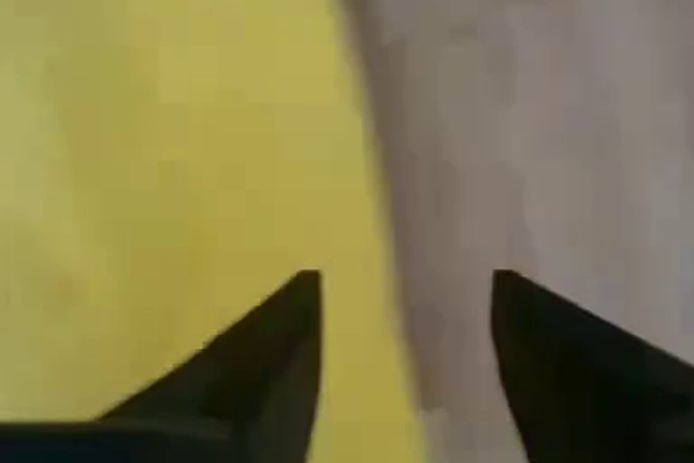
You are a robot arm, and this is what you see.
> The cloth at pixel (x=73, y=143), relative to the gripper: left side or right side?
left
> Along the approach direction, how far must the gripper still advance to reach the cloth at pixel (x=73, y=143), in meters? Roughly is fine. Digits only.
0.07
